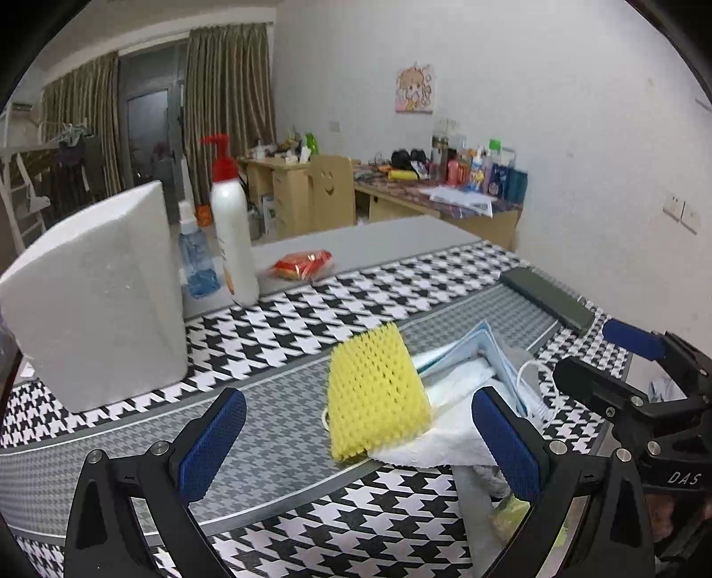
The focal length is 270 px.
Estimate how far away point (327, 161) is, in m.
1.034
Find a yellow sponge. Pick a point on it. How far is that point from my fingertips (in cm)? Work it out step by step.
Where the fingertips would meet: at (357, 381), depth: about 13.1 cm
Yellow sponge: at (377, 396), depth: about 17.1 cm
Forward = object depth - fingertip depth = 17.1 - 13.1 = 4.0 cm
Right of the fingertips: about 1.3 cm
Down from the fingertips: about 2.1 cm
Distance = sqrt(forward^2 + right^2 + down^2) = sqrt(4.0^2 + 1.3^2 + 2.1^2) = 4.7 cm
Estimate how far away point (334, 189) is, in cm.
108.3
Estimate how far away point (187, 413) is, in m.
0.187
